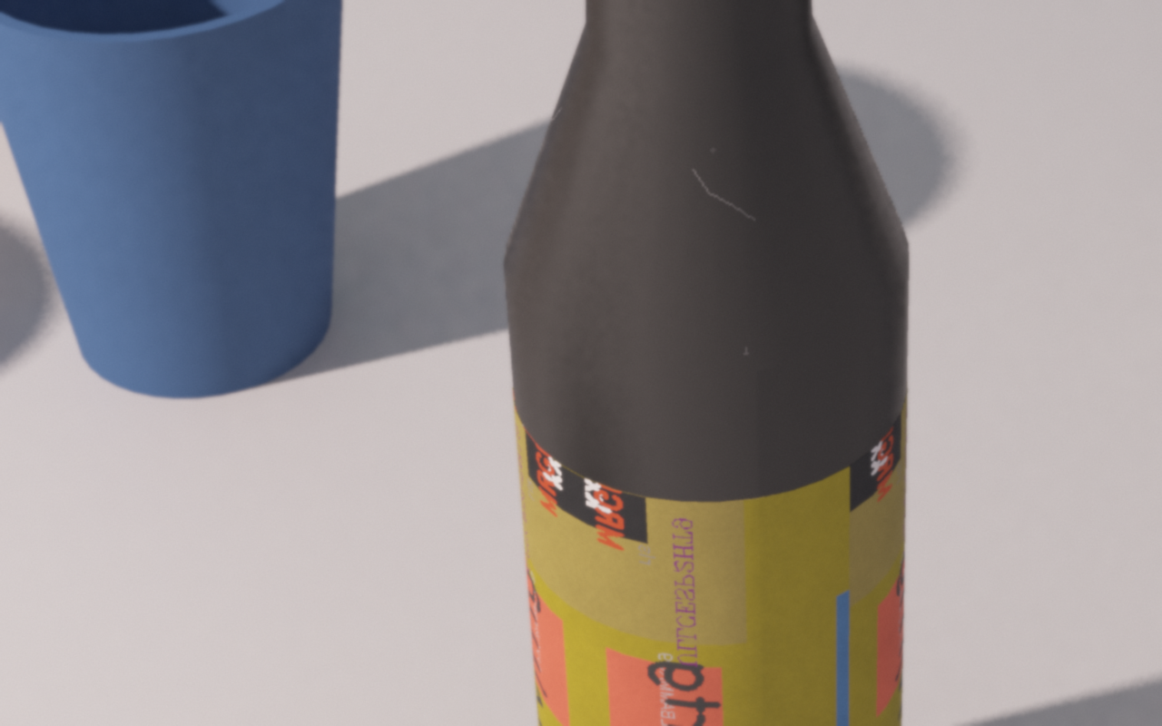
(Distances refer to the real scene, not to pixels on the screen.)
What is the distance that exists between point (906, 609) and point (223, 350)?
0.160 m

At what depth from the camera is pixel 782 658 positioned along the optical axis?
460 millimetres

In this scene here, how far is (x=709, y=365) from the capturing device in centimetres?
42.6

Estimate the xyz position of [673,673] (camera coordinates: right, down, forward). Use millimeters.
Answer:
(14, 47, 461)

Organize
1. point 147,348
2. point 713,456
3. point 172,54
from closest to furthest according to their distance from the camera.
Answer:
1. point 713,456
2. point 172,54
3. point 147,348

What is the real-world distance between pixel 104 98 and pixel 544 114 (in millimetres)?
168

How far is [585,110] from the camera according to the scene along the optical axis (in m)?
0.425

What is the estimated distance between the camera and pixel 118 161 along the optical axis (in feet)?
2.020

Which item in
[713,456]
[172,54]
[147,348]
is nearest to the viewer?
[713,456]

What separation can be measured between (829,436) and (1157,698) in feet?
0.518

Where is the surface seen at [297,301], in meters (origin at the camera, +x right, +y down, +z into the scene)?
(-0.061, -0.013, 0.657)

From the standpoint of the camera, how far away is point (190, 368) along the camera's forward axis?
2.148 feet

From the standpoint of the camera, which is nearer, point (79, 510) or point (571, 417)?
point (571, 417)

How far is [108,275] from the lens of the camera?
64.0cm

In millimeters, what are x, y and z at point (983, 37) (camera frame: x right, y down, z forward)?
(101, -82, 769)

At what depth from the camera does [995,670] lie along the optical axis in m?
0.578

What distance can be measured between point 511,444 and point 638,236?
22.3cm

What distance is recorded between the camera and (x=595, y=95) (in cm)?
42.3

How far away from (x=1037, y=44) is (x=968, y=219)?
0.081 m

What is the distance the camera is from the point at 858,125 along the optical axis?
1.435 feet

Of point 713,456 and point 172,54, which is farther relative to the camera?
point 172,54

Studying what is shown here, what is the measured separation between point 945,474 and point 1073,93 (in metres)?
0.154
